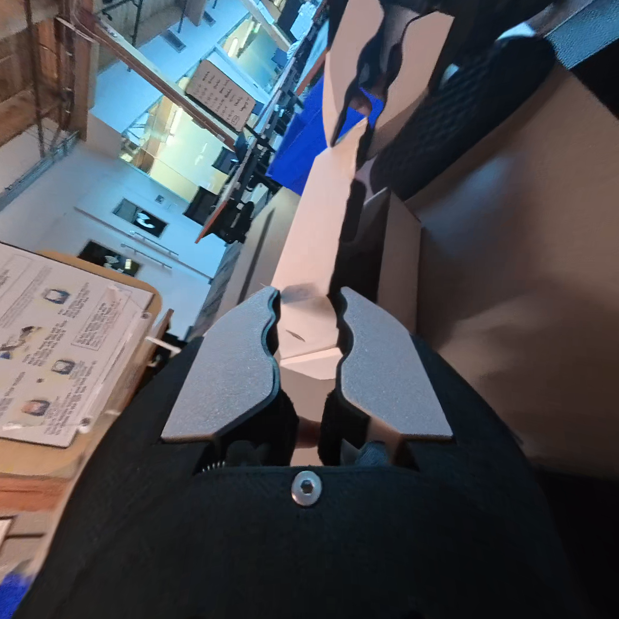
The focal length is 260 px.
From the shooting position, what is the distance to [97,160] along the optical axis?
4.63m

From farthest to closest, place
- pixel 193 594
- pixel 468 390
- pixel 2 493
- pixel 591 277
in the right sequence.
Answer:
pixel 2 493
pixel 591 277
pixel 468 390
pixel 193 594

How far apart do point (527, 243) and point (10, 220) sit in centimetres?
560.7

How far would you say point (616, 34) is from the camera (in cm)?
25.7

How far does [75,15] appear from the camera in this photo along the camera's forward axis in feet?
10.56

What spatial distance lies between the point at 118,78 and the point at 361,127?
6958 millimetres

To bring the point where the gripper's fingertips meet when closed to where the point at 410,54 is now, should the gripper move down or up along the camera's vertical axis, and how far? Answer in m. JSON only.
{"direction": "up", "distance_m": 0.160}

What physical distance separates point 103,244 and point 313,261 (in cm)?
542.0

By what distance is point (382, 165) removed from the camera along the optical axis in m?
0.33

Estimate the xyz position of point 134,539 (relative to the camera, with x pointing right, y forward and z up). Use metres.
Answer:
(-0.029, 0.043, -0.038)

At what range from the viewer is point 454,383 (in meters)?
0.07

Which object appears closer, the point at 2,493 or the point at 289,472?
the point at 289,472

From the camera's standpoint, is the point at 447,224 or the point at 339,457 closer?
the point at 339,457

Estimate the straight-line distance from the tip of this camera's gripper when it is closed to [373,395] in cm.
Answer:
8.2

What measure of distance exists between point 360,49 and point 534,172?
5.96 inches

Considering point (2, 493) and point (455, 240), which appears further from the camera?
point (2, 493)

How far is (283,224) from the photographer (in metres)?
0.64

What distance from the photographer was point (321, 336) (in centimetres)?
15.9

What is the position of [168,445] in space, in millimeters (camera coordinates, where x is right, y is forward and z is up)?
(-33, 61, -32)

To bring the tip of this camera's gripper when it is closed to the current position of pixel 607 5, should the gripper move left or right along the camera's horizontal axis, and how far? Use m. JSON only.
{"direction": "right", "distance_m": 0.304}

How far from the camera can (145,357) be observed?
1538mm

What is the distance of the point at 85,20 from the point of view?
128.63 inches

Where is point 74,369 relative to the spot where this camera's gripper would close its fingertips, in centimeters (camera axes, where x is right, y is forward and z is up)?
(-39.0, 28.9, -11.0)

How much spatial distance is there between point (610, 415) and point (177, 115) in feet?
21.22

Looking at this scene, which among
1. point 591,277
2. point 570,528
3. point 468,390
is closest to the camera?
point 468,390

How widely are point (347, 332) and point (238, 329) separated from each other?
0.04 m

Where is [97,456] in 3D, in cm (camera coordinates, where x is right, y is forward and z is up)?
(-4.7, 5.8, -3.3)
